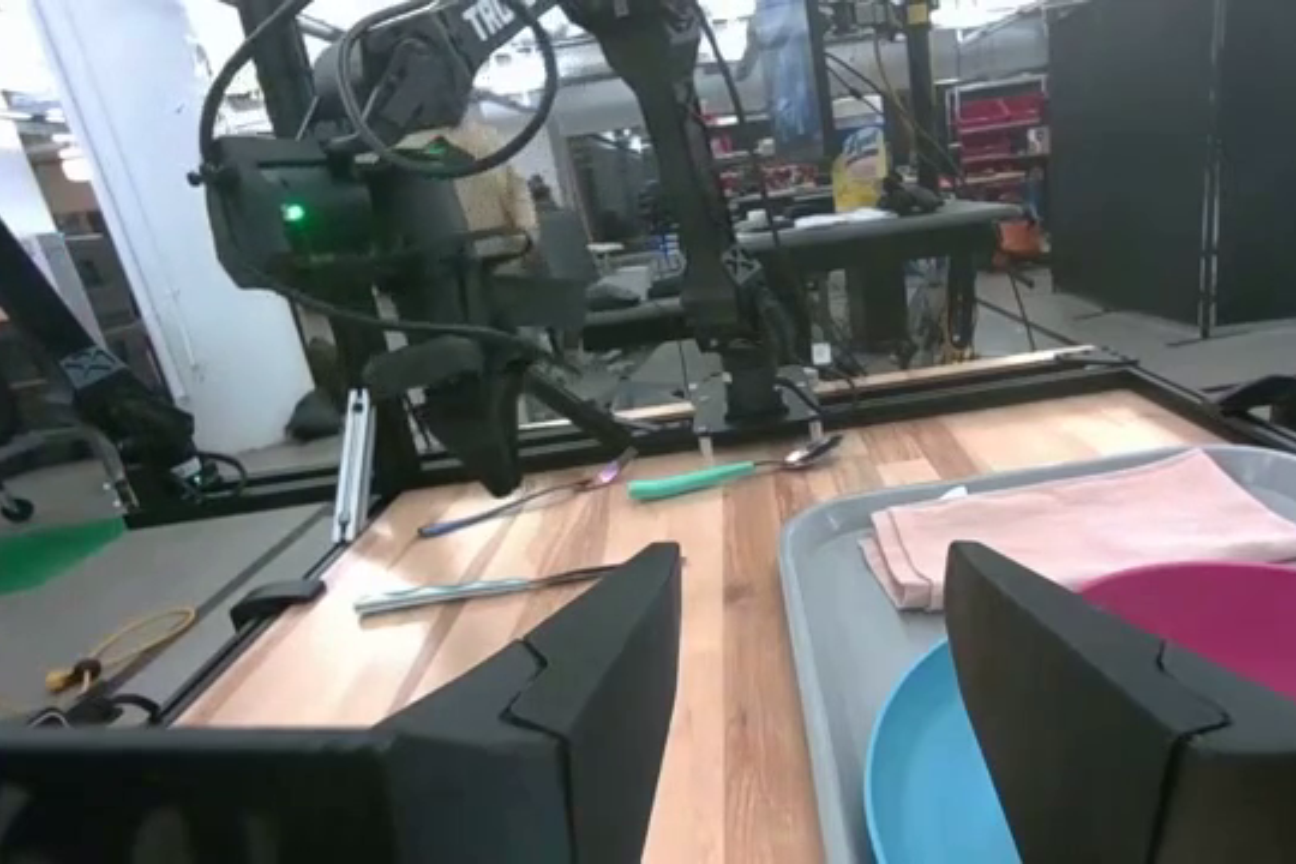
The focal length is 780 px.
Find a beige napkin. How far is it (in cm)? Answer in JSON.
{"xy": [1165, 512], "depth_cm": 49.1}
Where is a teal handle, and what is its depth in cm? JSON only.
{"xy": [666, 488], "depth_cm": 67.2}
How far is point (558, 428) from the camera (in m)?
0.838
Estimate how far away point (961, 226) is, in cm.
133.1
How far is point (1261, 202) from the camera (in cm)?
325.1
